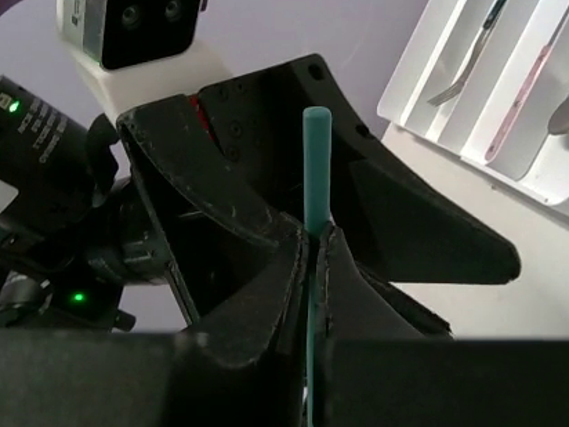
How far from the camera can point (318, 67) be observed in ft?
0.728

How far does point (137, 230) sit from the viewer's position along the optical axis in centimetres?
24.0

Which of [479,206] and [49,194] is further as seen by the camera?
[479,206]

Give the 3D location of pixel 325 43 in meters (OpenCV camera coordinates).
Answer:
(0.053, -0.221, 0.691)

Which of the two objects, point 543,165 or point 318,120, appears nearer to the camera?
point 318,120

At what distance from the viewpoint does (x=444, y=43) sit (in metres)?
0.630

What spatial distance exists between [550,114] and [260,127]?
0.313 meters

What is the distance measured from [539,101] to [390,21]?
1.069 feet

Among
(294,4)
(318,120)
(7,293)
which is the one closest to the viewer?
(318,120)

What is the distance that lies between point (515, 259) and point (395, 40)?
0.585 m

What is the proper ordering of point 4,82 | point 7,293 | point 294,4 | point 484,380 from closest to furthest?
point 484,380 < point 4,82 < point 7,293 < point 294,4

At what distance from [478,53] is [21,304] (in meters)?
0.482

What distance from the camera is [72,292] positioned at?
0.935 ft

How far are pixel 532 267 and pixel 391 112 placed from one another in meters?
0.316

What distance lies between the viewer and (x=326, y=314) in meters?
0.088

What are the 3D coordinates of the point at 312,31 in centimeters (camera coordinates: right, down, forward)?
(3.6, -23.4, 68.2)

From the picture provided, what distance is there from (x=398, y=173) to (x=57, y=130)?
14.4 centimetres

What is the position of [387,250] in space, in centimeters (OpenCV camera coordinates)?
(4.1, 1.5, 21.4)

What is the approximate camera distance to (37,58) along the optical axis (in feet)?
2.058

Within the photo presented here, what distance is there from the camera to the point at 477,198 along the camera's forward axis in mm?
494

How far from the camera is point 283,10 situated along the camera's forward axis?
0.667m

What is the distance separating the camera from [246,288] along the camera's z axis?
0.102 meters

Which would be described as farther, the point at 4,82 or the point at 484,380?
the point at 4,82
